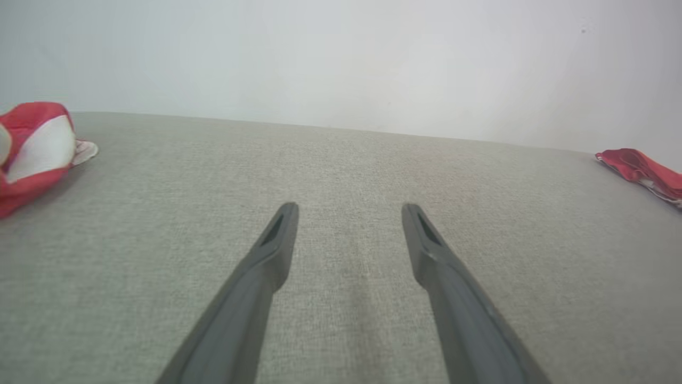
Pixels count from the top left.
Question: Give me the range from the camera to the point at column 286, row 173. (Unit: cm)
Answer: Its depth is about 22.2 cm.

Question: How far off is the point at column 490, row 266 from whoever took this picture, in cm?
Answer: 17.1 cm or so.

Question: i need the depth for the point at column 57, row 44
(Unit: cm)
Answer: Maybe 37.6 cm.

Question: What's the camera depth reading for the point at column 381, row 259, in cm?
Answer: I'd estimate 16.1 cm.

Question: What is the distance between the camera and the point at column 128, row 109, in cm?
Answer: Its depth is about 44.8 cm.

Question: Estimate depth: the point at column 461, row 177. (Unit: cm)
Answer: 26.6 cm, roughly.

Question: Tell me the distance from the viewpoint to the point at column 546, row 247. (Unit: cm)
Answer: 19.6 cm or so.

